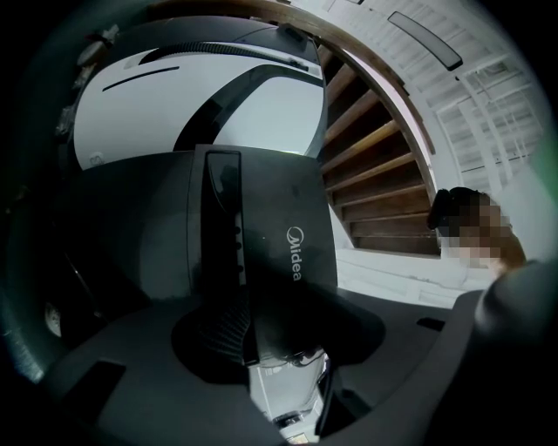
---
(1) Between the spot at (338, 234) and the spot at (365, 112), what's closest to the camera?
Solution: the spot at (365, 112)
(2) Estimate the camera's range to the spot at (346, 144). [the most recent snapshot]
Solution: 4.0 feet
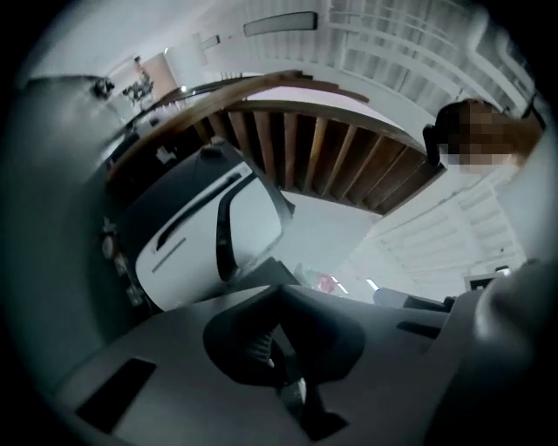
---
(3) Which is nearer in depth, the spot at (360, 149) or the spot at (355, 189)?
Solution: the spot at (360, 149)
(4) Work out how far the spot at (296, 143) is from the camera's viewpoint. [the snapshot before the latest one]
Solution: 1.3 feet
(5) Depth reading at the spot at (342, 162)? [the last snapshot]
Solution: 4.8 feet
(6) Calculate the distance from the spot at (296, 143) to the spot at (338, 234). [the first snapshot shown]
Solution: 6.5 feet
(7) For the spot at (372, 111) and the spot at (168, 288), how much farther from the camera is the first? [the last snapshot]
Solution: 1.6 feet
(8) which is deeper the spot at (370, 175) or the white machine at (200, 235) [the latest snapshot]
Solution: the spot at (370, 175)
